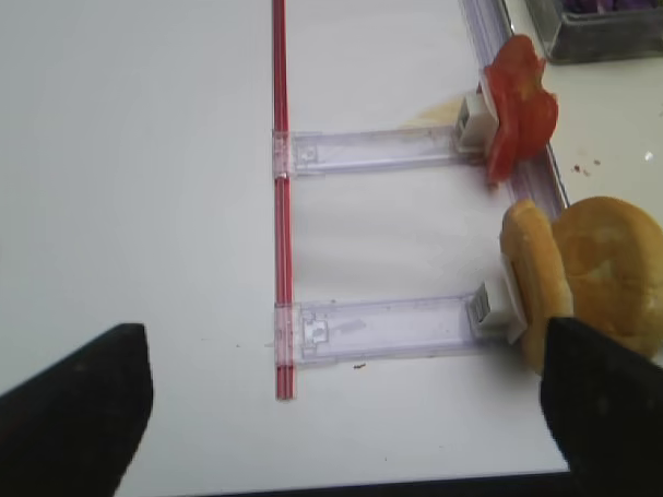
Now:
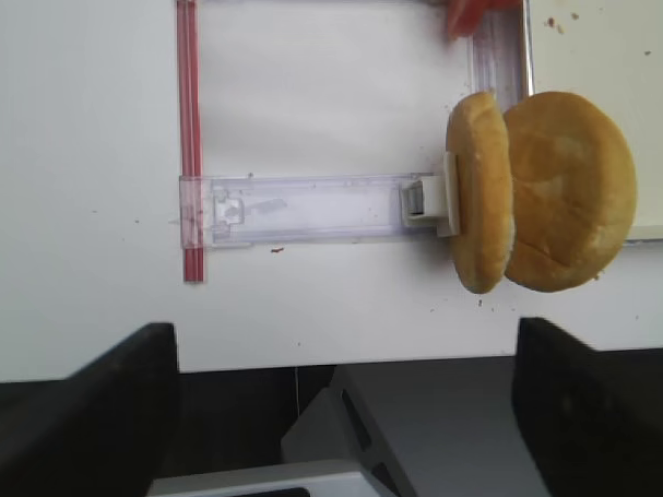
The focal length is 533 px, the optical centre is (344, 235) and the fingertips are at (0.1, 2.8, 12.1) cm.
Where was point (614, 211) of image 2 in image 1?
[659, 273]
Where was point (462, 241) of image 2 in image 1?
[530, 332]
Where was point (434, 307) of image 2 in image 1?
[517, 419]
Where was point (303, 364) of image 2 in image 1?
[391, 484]
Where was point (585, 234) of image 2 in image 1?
[640, 299]
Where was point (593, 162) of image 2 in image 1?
[630, 237]
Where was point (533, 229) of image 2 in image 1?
[594, 313]
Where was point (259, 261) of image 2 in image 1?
[344, 377]
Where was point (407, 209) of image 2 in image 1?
[476, 318]
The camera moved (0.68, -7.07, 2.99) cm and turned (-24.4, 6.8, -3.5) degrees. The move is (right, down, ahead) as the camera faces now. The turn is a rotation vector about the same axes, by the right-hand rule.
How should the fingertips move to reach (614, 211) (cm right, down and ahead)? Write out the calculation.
In image 1: (659, 273)
Lens distortion: small
With the camera's turn undone = (659, 273) rotated by (24.4, -6.8, 3.5) degrees = (597, 60)
Shift in y = 60 - 211 = -151 px
Pixels from centre = 60 - 235 = -175 px
Depth = (focal length * move down - pixels from centre * move ahead) / shift = (533 * (-7.07) - (-175) * 2.99) / (-151) = (-3768.31 - (-523.25)) / (-151) = -3245.06 / (-151) = 21.5 cm
Right of the camera = (x - centre x) * depth / focal length = (614 - 344) * 21.5 / 533 = 10.9 cm
Down from the camera = (y - centre y) * depth / focal length = (211 - 235) * 21.5 / 533 = -1.0 cm
From the fingertips = (right, down, depth) - fingertips = (10.9, -1.0, 21.5) - (0.1, 2.8, 12.1) = (10.8, -3.8, 9.4) cm
Between the fingers? no
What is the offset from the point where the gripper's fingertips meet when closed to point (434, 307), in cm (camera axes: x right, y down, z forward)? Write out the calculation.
In image 1: (517, 419)
Lens distortion: small
With the camera's turn undone = (517, 419) rotated by (24.4, -6.8, 3.5) degrees = (438, 191)
Shift in y = 191 - 307 = -116 px
Pixels from centre = 191 - 235 = -44 px
Depth = (focal length * move down - pixels from centre * move ahead) / shift = (533 * (-7.07) - (-44) * 2.99) / (-116) = (-3768.31 - (-131.56)) / (-116) = -3636.75 / (-116) = 31.4 cm
Right of the camera = (x - centre x) * depth / focal length = (434 - 344) * 31.4 / 533 = 5.3 cm
Down from the camera = (y - centre y) * depth / focal length = (307 - 235) * 31.4 / 533 = 4.2 cm
From the fingertips = (right, down, depth) - fingertips = (5.3, 4.2, 31.4) - (0.1, 2.8, 12.1) = (5.2, 1.4, 19.3) cm
Between the fingers? no
